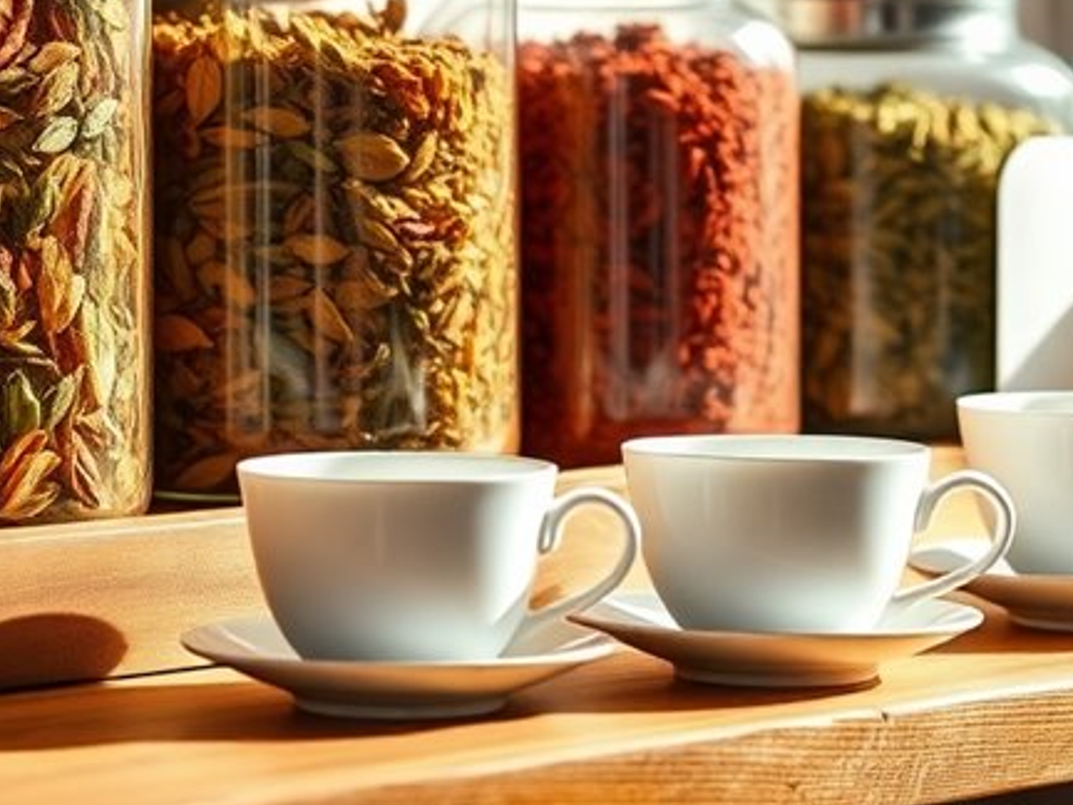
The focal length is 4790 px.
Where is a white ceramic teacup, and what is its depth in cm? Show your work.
Position in the image: (413, 550)
Endpoints: (254, 545), (639, 550)
Size in the image = sqrt((639 - 254)^2 + (550 - 545)^2) = 385 px
True size ≈ 12.0 cm
Distance from the camera = focal length * true size / size in the image = 4790 * 12.0 / 385 = 149.3 cm
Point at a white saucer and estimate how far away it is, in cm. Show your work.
Position in the image: (398, 677)
Endpoints: (185, 647), (614, 652)
Size in the image = sqrt((614 - 185)^2 + (652 - 647)^2) = 429 px
True size ≈ 13.4 cm
Distance from the camera = focal length * true size / size in the image = 4790 * 13.4 / 429 = 149.6 cm
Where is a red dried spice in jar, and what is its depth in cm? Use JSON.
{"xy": [649, 172], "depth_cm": 185.8}
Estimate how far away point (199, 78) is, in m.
1.716
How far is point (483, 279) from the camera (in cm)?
175.1
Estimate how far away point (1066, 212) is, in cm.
197.2
